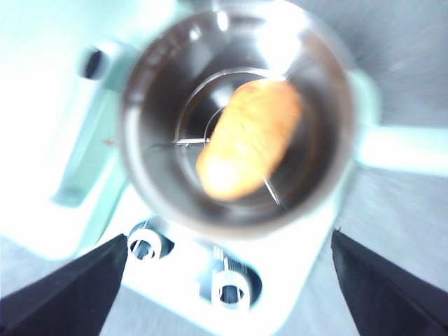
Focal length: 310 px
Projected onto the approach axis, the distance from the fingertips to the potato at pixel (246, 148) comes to 3.5 inches.
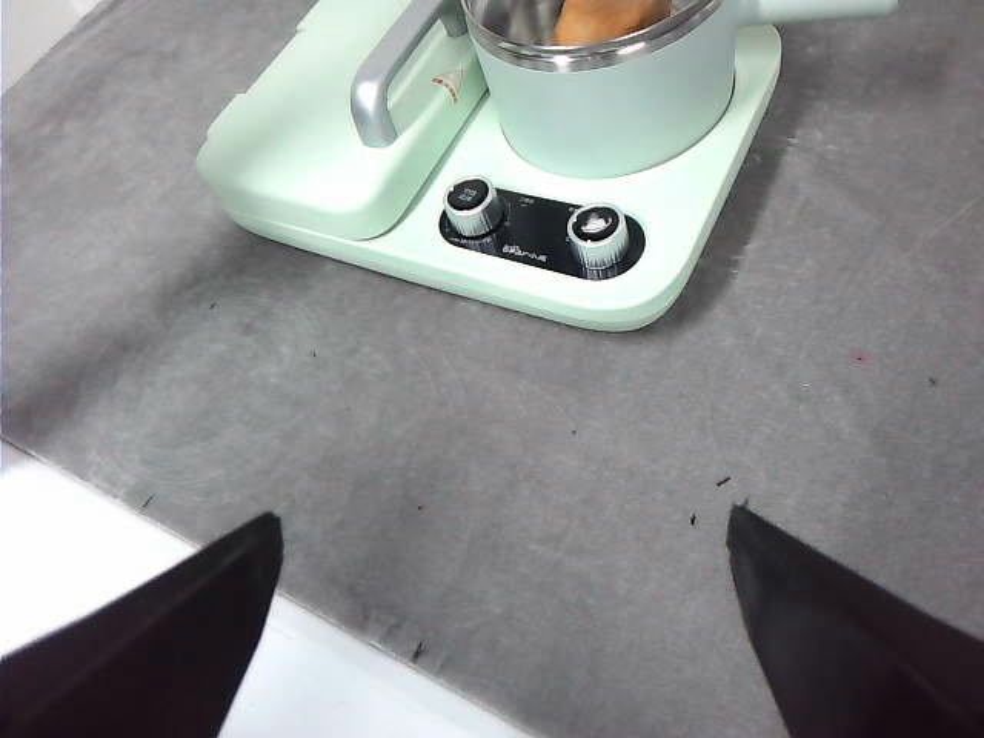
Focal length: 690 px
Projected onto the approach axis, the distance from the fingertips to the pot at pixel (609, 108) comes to 12.1 inches.
